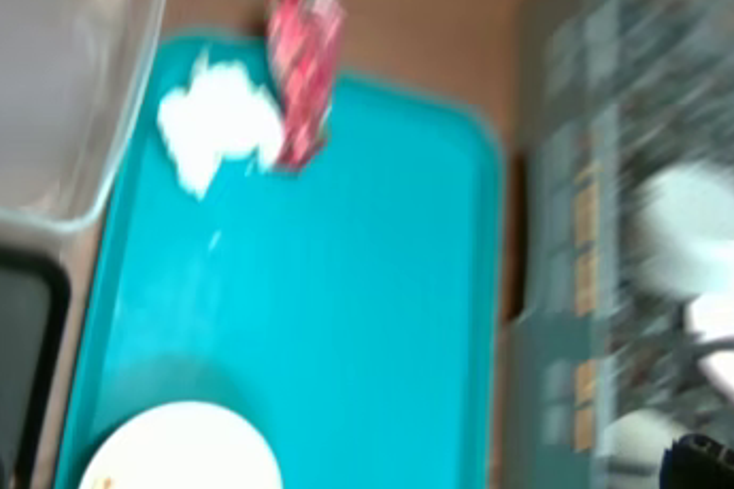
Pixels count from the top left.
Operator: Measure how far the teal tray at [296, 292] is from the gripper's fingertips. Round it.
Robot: 41cm.
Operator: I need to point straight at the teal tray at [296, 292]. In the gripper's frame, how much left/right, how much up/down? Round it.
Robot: 3cm to the left, 20cm down.
